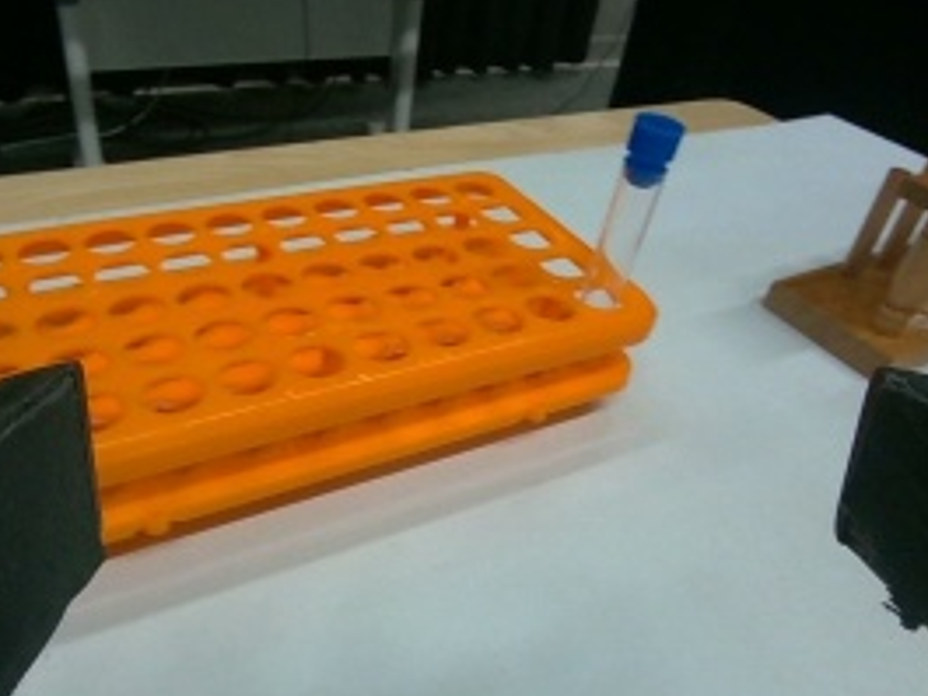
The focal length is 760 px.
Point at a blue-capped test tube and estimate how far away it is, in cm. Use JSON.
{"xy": [656, 134], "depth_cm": 23.4}
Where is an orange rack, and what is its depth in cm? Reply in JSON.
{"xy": [316, 334], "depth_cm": 24.7}
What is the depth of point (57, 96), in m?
2.05
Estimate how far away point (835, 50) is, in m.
1.16
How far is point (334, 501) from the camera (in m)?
0.26
